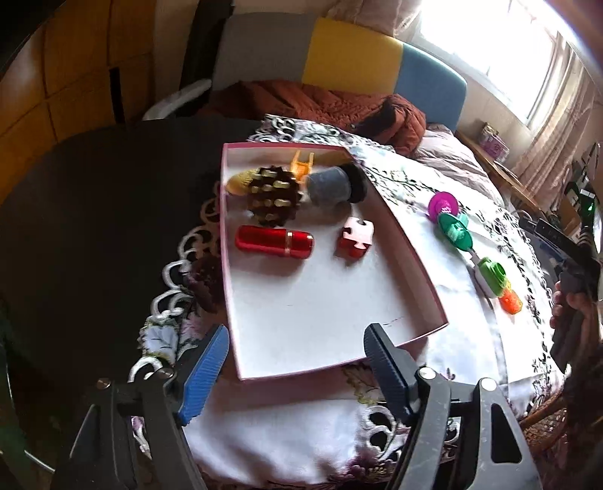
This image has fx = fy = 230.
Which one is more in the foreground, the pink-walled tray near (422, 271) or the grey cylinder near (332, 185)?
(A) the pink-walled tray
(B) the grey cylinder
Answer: (A) the pink-walled tray
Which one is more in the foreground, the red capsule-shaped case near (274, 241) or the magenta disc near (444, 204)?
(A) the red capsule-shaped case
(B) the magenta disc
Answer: (A) the red capsule-shaped case
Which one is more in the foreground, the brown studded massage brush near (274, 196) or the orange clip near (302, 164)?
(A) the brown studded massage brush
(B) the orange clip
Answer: (A) the brown studded massage brush
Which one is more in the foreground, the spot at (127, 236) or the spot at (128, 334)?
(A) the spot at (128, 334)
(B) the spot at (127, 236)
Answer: (A) the spot at (128, 334)
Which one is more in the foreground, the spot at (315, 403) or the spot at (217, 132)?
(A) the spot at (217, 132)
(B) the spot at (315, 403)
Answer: (B) the spot at (315, 403)
